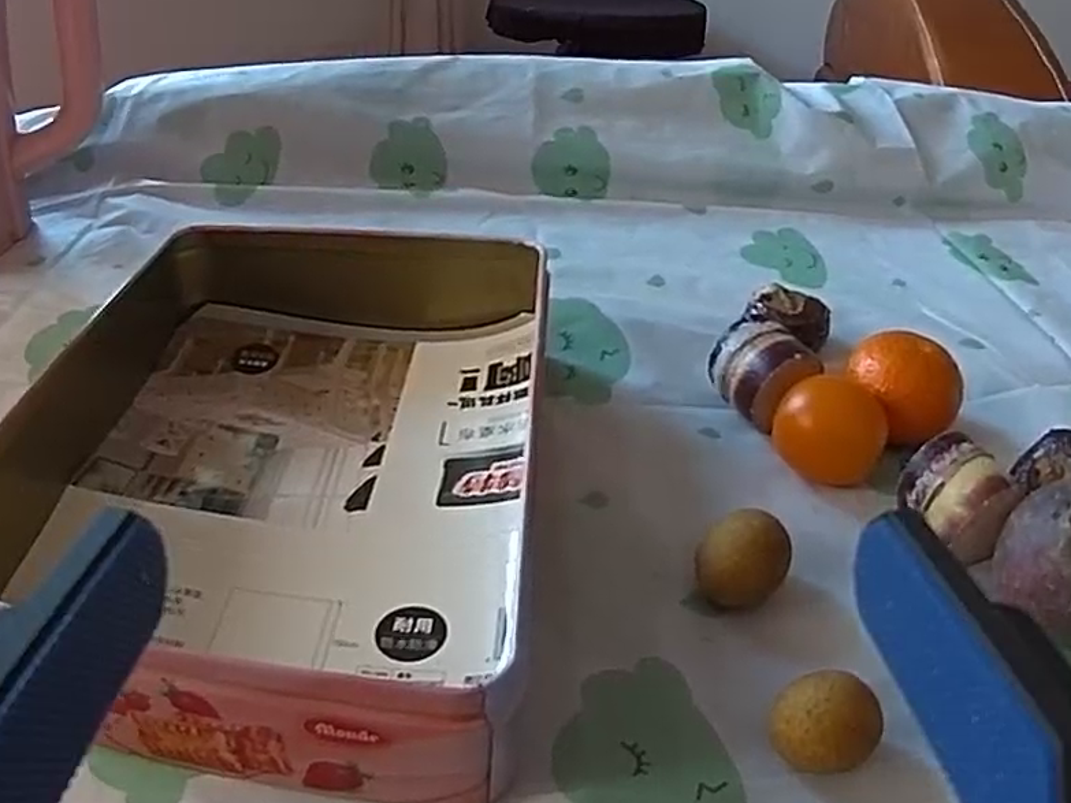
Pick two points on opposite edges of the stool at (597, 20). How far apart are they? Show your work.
Physical size ≈ 57.7 cm
Edges: (487, 13), (705, 27)
Size in the image = √((705 − 487)² + (27 − 13)²) = 218 px
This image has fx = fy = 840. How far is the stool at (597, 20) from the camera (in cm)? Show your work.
Distance = focal length × physical size ÷ size in the image = 840 × 57.7 ÷ 218 = 222.3 cm
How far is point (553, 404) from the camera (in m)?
0.300
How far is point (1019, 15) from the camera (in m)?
1.295
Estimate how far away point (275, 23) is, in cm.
188.0
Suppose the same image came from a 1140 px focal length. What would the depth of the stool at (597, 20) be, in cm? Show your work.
Distance = focal length × physical size ÷ size in the image = 1140 × 57.7 ÷ 218 = 301.7 cm
